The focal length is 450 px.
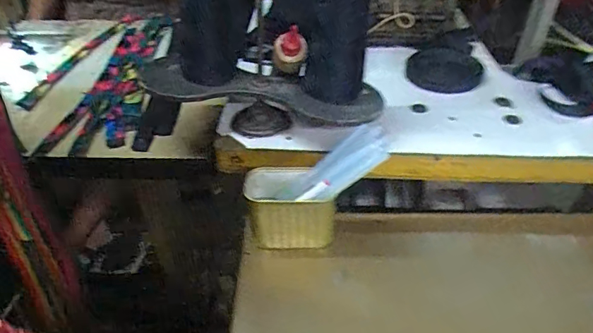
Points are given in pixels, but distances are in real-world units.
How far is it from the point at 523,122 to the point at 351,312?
1.134 feet

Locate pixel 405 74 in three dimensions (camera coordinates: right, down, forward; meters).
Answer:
(0.170, -0.144, 0.706)

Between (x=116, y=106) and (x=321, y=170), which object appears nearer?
(x=321, y=170)

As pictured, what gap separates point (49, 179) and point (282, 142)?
0.355 meters

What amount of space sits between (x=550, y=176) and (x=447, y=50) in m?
0.276

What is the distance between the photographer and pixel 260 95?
0.593 meters

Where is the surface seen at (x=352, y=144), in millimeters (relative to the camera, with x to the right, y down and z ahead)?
(59, -23, 472)

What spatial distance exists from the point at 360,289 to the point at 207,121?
1.013 ft

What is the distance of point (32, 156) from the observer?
24.94 inches

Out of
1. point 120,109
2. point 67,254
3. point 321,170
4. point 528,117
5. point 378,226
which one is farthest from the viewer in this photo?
point 67,254

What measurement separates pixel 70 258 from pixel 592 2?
5.175 feet

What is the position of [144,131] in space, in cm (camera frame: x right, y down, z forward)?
(-22.5, -5.2, 67.0)

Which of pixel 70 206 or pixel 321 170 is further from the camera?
pixel 70 206

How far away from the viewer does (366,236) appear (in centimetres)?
54.3

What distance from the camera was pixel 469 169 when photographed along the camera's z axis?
563mm

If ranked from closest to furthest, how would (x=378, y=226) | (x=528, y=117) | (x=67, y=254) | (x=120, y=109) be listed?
(x=378, y=226)
(x=528, y=117)
(x=120, y=109)
(x=67, y=254)

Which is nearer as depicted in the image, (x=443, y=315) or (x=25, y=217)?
(x=443, y=315)

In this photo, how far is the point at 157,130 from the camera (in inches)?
26.25

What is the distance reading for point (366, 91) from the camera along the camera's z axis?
576mm

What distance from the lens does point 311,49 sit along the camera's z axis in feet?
1.823

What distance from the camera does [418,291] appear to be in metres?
0.524

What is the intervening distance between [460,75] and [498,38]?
0.194m

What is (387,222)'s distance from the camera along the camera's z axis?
0.565 m
